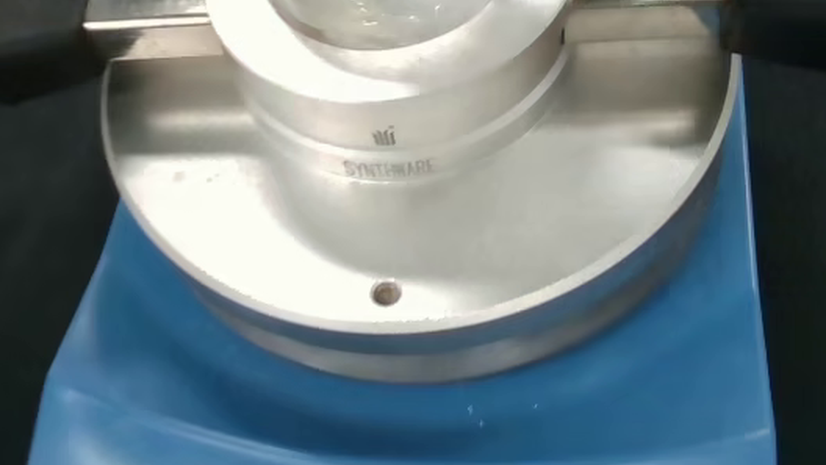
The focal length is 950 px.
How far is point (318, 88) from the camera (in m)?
0.184
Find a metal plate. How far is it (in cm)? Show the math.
Location: (513, 255)
Opposite edges: (141, 224), (704, 205)
Span in the image = √((704 - 141)² + (224 - 205)²) = 563 px
Actual span ≈ 11.8 cm
Depth = focal length × actual span / span in the image = 950 × 11.8 / 563 = 19.9 cm
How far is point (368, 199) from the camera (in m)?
0.197
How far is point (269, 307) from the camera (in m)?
0.189
